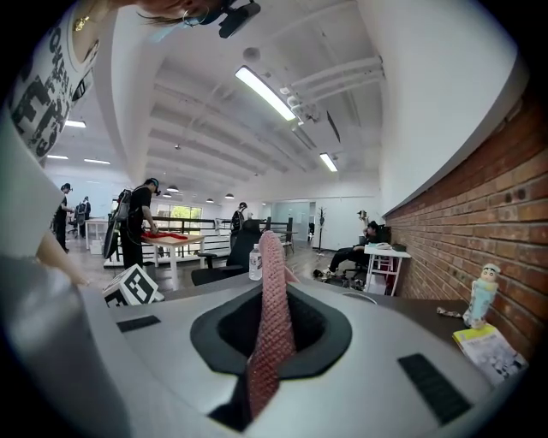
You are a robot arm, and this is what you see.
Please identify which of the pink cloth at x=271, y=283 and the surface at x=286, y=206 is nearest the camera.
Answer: The pink cloth at x=271, y=283.
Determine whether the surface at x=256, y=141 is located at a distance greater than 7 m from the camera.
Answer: No.
